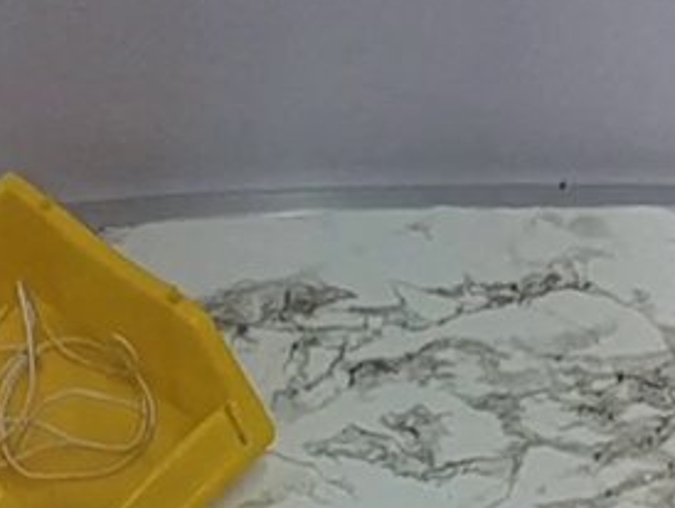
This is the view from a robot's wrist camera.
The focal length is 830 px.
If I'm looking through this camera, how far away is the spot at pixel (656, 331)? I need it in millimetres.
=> About 454mm.
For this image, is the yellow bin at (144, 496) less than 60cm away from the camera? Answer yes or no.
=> yes
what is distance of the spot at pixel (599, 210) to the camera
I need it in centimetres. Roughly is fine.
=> Depth: 52cm.
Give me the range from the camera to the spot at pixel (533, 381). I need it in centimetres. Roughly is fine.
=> Estimated at 43cm.
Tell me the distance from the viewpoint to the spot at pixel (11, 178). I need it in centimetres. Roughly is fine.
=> Maybe 39cm.
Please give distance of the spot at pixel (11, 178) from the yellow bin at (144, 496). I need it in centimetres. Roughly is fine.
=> Approximately 17cm.
